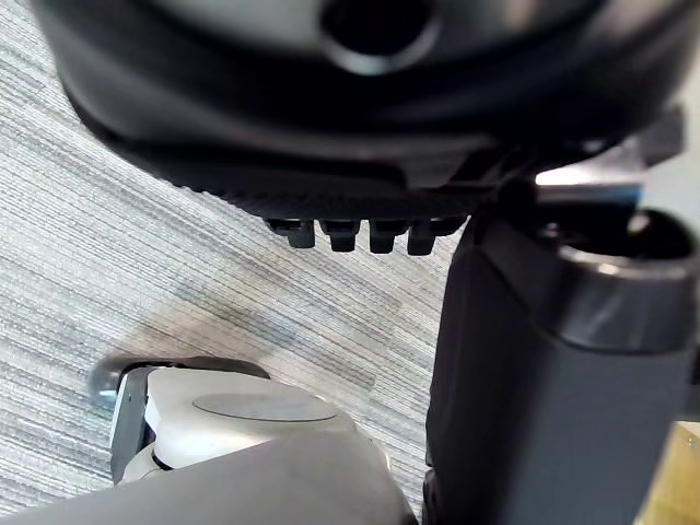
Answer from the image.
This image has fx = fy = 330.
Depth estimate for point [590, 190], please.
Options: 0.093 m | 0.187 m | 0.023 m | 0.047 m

0.047 m

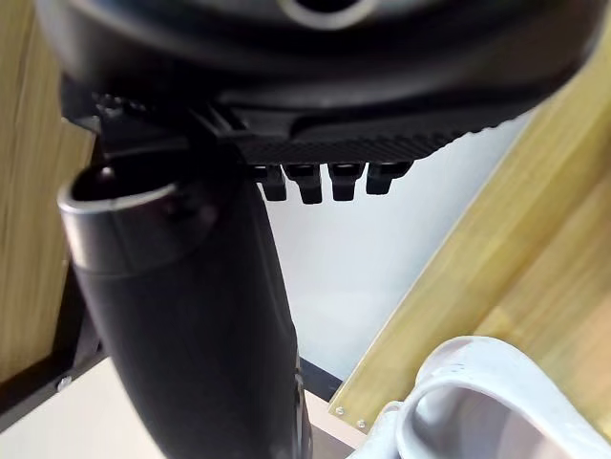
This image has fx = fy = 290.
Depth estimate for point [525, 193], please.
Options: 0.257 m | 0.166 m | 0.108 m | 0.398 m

0.166 m

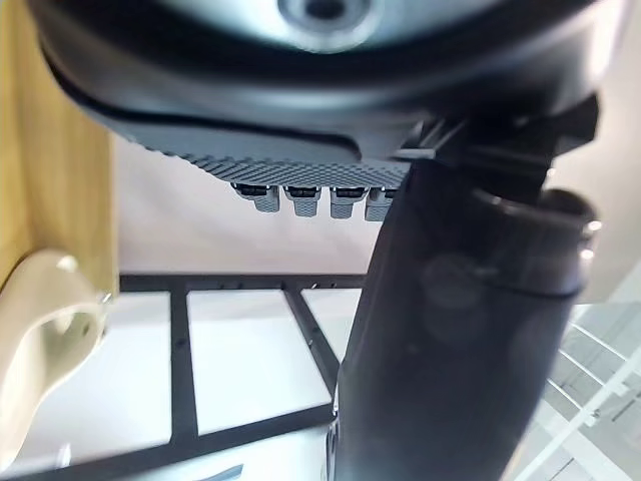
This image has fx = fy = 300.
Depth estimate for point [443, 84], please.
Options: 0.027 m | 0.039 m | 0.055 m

0.039 m

